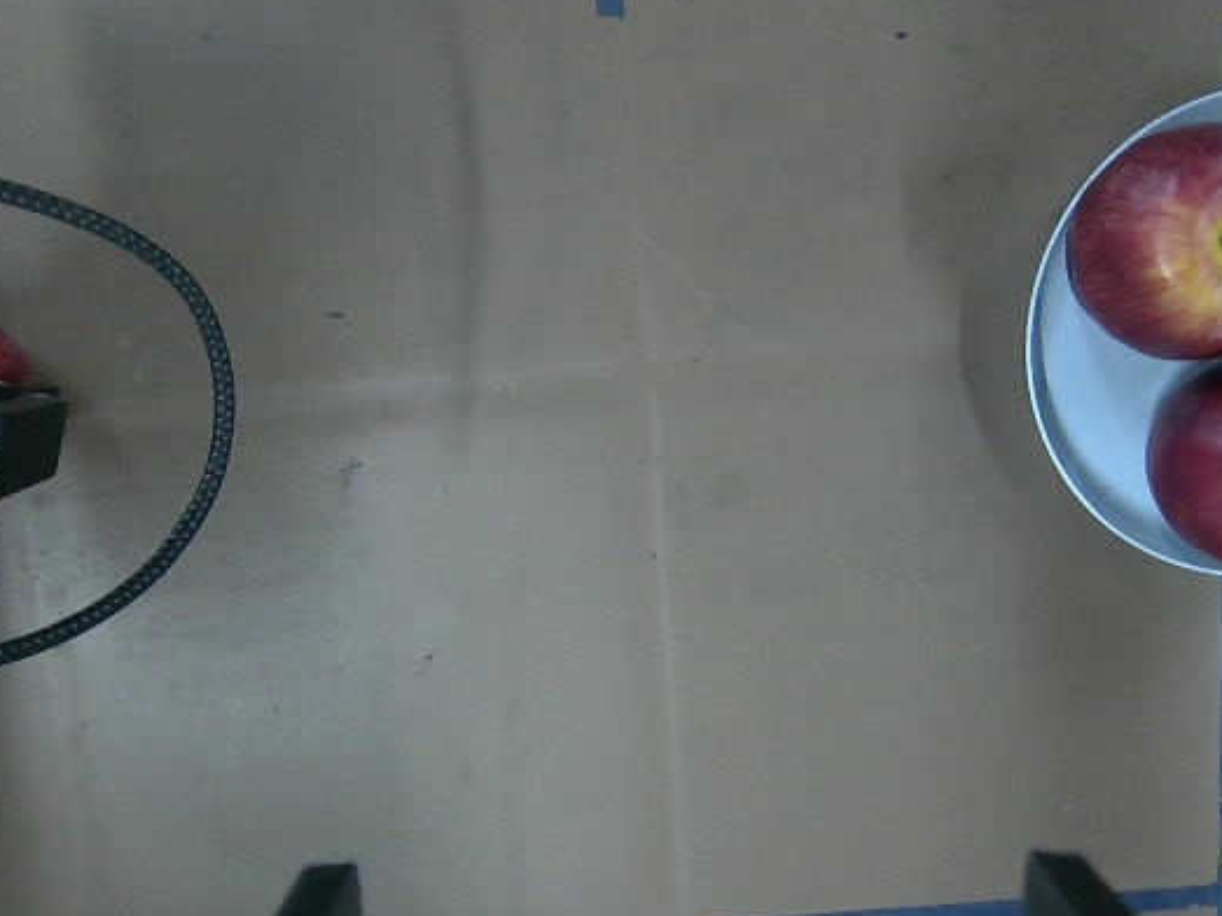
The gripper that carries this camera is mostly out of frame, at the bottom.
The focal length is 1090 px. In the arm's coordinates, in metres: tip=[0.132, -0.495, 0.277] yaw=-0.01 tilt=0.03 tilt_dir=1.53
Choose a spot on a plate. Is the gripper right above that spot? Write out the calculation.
Plate: pixel (1066, 377)
Going straight down, the gripper lands at: (636, 582)
Error right in the picture ≈ 0.165 m
Error up in the picture ≈ 0.079 m
Picture right, in the arm's axes = (cos(yaw), sin(yaw)) = (cos(-0.01), sin(-0.01)) = (1.000, -0.010)
Picture up, in the arm's axes = (-sin(yaw), cos(yaw)) = (0.010, 1.000)
Move = error right · picture right + error up · picture up = 0.165 · (1.000, -0.010) + 0.079 · (0.010, 1.000) = (0.166, 0.077) m
Target = tip + move = (0.132, -0.495) + (0.166, 0.077) = (0.298, -0.418) m
Distance to move = √(0.166² + 0.077²) = 0.183 m
Lined up (within 0.02 m)? 0.183 ≥ 0.02, so no
